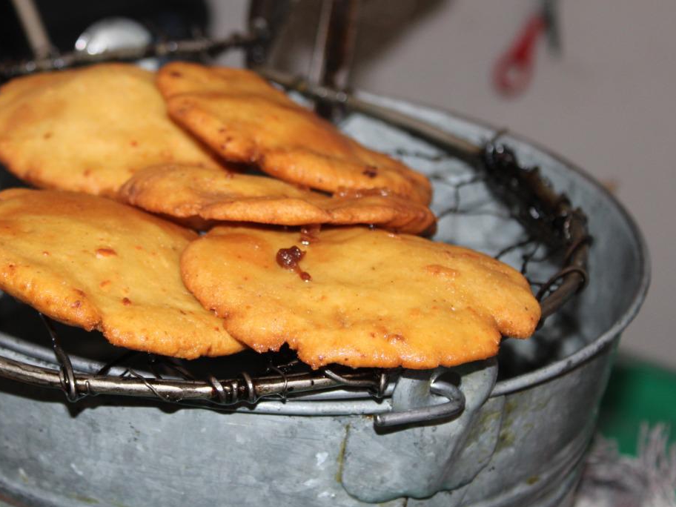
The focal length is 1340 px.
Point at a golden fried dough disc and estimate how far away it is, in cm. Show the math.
Location: (360, 297)
Edge pixels: (183, 274), (537, 317)
Size in the image = sqrt((537 - 183)^2 + (317 - 274)^2) = 357 px
Physical size: about 12.0 cm
Depth = focal length * physical size / size in the image = 1340 * 12.0 / 357 = 45.0 cm
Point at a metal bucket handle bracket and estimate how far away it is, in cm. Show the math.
Location: (423, 443)
Edge pixels: (345, 491), (496, 381)
Size in the image = sqrt((496 - 345)^2 + (491 - 381)^2) = 187 px
Physical size: about 6.0 cm
Depth = focal length * physical size / size in the image = 1340 * 6.0 / 187 = 43.0 cm
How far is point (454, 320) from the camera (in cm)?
43.7
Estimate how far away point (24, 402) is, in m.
0.454
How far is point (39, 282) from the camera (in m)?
0.433
